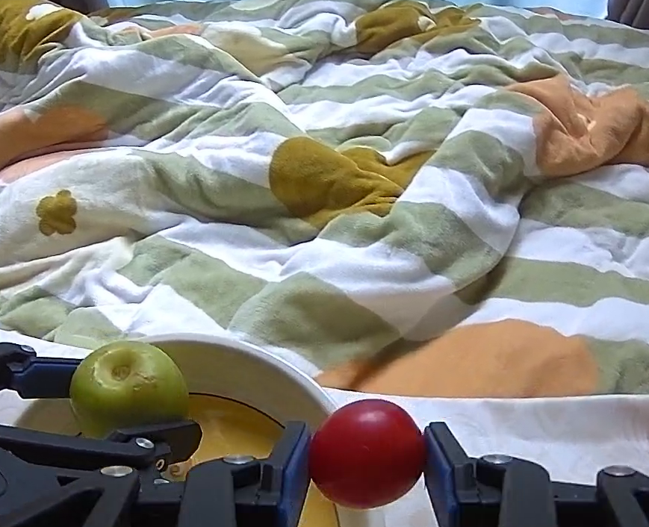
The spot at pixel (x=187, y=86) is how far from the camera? The depth is 799 millimeters.
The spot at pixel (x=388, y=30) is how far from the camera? The depth is 901 millimeters.
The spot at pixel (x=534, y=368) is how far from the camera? The depth is 399 millimeters.
